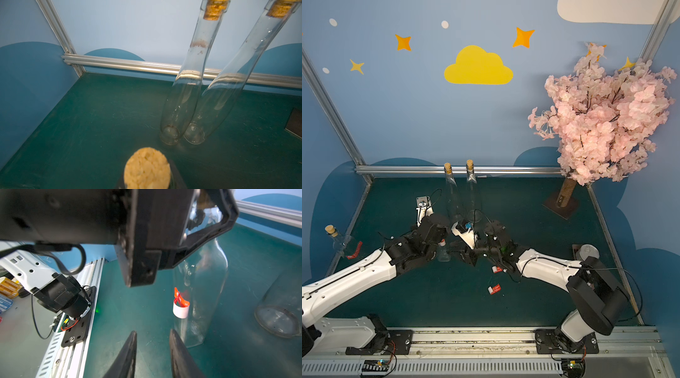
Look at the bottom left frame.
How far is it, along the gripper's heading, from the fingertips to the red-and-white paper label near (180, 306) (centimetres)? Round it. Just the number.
5
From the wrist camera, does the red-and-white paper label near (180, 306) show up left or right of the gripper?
right
